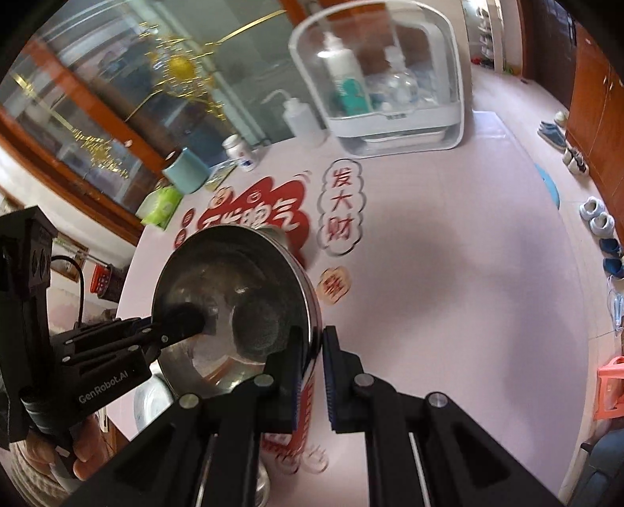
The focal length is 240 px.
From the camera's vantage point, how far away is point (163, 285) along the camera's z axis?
0.15m

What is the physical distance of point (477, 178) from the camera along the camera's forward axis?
1.113 feet

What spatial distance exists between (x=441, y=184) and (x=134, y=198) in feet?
4.32

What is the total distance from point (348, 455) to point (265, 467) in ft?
0.45

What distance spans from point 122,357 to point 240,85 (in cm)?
63.6

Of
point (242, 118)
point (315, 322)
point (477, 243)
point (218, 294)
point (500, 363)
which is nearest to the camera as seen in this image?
point (315, 322)

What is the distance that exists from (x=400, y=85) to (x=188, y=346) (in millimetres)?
451

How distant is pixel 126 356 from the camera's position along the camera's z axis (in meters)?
0.09

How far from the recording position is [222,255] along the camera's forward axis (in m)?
0.15

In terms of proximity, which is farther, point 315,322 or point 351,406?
point 315,322

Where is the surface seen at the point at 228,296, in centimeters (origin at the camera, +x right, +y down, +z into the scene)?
(-6.0, 3.0, 16.3)

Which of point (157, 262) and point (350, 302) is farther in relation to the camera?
point (157, 262)

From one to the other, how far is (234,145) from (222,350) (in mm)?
515

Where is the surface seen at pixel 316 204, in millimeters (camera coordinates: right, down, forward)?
(8, -92, 450)

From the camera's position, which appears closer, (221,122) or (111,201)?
(221,122)

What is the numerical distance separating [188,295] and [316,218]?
0.30 meters

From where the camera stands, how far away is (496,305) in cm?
25.0

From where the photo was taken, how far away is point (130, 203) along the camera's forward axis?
1.03 meters

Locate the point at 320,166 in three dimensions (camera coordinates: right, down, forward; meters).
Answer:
(0.018, -0.187, 0.497)

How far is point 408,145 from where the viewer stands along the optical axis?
0.40 m

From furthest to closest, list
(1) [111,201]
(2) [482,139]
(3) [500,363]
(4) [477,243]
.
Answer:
(1) [111,201] > (2) [482,139] > (4) [477,243] > (3) [500,363]

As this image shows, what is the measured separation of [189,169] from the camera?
624 mm

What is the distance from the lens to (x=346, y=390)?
73 millimetres
